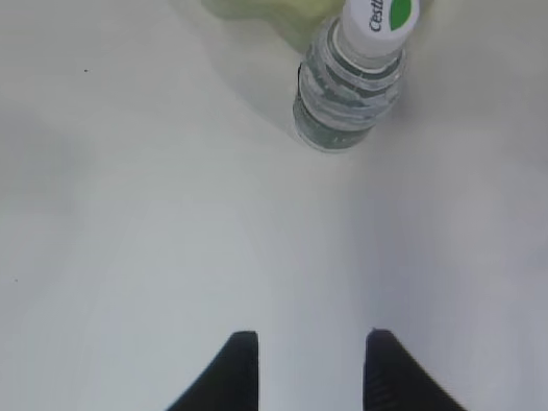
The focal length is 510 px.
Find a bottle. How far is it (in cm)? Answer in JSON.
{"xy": [350, 72], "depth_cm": 25.9}
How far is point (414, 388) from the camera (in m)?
0.09
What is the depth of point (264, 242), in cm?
39.1
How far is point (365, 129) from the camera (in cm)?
32.5
